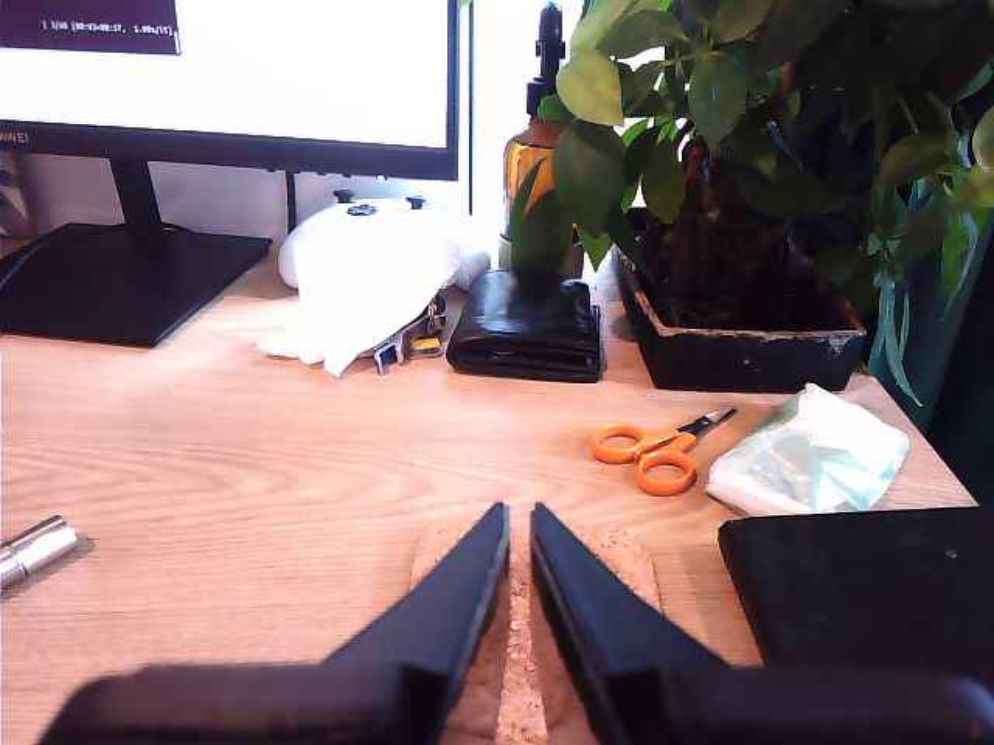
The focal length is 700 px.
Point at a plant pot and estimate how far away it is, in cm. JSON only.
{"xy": [740, 343], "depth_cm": 39.6}
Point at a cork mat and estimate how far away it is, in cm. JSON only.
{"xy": [622, 561], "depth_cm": 29.5}
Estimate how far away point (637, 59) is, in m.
0.374
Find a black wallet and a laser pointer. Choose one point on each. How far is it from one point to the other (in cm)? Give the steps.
Black wallet: at (525, 328), depth: about 42.4 cm
Laser pointer: at (33, 551), depth: about 28.2 cm
Offset across the image: about 22.2 cm
Depth offset = 42.4 - 28.2 = 14.2 cm
Total distance = sqrt(offset across the image^2 + depth offset^2) = sqrt(22.2^2 + 14.2^2) = 26.4 cm
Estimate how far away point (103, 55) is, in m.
0.397
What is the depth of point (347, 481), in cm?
34.1
